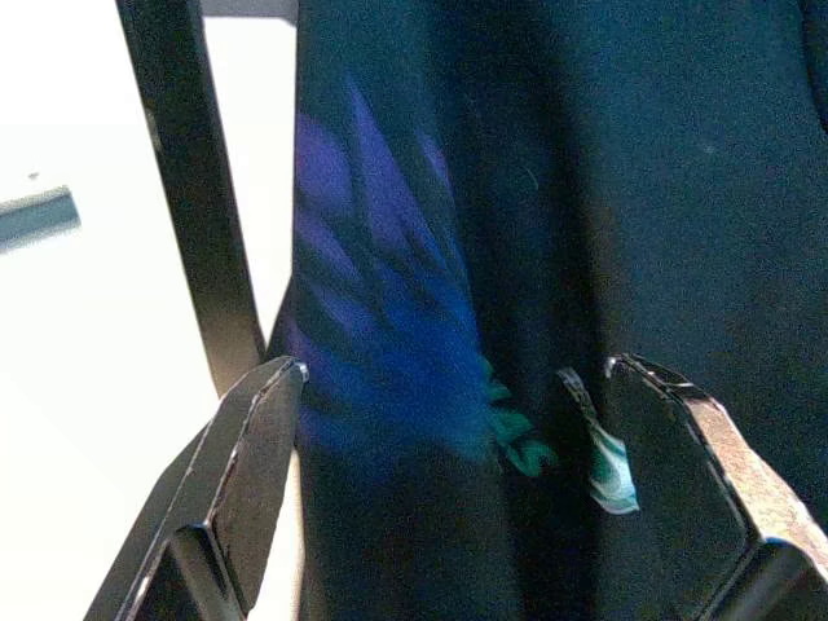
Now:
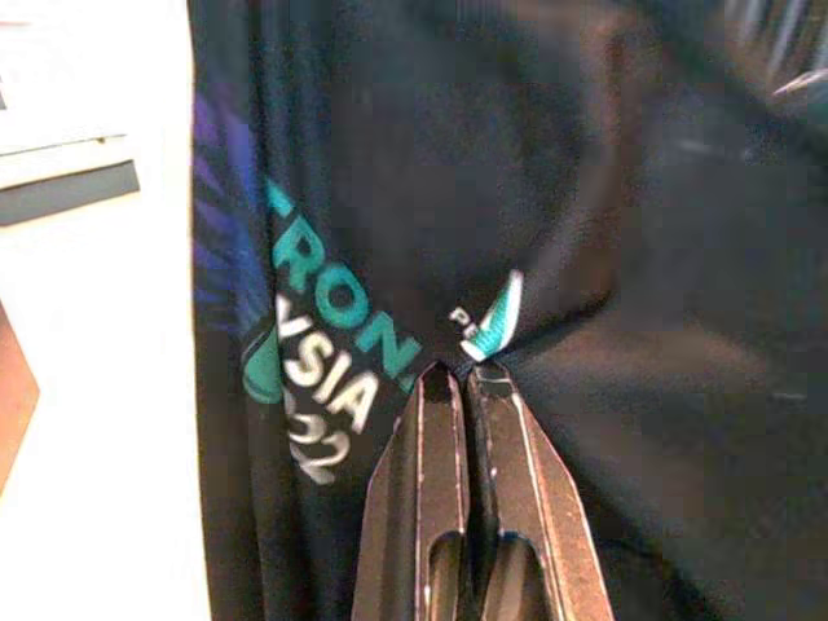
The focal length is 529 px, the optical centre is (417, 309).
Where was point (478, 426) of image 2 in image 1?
on the gripper
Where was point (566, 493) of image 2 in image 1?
on the gripper
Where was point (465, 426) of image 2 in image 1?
on the gripper
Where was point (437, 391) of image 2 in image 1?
on the gripper
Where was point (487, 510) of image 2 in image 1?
on the gripper
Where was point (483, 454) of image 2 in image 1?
on the gripper
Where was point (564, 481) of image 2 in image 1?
on the gripper
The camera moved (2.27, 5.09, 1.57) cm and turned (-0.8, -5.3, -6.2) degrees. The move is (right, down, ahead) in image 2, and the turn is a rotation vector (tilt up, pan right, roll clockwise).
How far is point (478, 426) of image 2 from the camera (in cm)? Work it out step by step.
In image 1: it moves with the camera, so can't triangulate
Depth by eye ≈ 7.6 cm
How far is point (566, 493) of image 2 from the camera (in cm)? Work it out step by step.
In image 1: it moves with the camera, so can't triangulate
Depth by eye ≈ 6.8 cm
